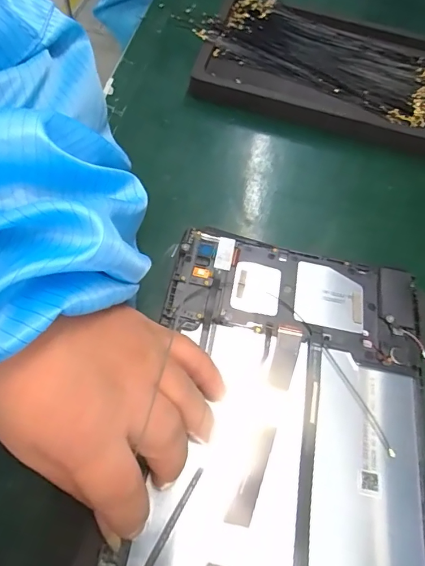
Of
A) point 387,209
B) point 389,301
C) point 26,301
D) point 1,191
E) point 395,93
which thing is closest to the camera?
point 26,301

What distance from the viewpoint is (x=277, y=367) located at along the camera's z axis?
251 millimetres

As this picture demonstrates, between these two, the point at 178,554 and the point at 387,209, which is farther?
the point at 387,209

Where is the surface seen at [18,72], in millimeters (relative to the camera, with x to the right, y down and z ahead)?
(-99, -108, 212)

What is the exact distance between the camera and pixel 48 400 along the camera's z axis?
0.576 feet

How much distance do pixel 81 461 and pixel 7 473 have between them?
0.098 meters

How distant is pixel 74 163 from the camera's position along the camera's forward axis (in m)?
0.196

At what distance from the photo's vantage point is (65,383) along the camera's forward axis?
17.7 cm

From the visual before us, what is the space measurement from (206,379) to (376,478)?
3.82 inches

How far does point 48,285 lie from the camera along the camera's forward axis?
177 millimetres

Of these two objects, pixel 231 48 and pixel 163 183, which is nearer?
pixel 163 183

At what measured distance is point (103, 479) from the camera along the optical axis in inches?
7.10

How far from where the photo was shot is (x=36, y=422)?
17.7 centimetres

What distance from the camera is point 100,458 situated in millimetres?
179

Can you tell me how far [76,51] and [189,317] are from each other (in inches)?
6.88

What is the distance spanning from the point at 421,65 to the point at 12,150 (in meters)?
0.391

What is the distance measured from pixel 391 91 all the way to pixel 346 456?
0.315m

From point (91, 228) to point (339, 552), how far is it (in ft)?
0.602

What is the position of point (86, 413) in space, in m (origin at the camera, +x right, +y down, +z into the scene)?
(-0.049, 0.050, 0.177)

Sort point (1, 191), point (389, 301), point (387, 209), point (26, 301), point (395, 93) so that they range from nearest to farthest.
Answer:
point (26, 301)
point (1, 191)
point (389, 301)
point (387, 209)
point (395, 93)

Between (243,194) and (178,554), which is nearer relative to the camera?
(178,554)

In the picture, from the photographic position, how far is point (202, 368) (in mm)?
227

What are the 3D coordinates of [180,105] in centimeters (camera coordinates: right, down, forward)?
(-2.9, -15.9, 37.2)
